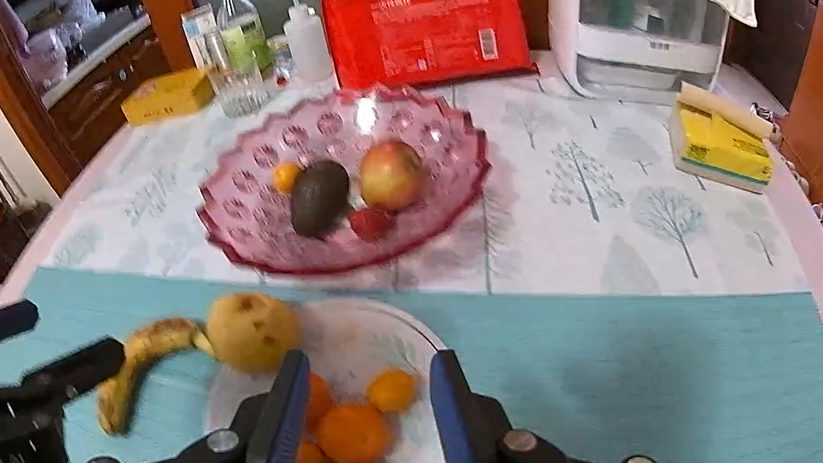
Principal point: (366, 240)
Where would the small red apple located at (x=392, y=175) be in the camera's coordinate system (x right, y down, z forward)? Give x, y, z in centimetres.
(2.1, -6.9, 37.1)
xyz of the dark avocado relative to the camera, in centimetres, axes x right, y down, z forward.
(-4.6, -5.5, 38.6)
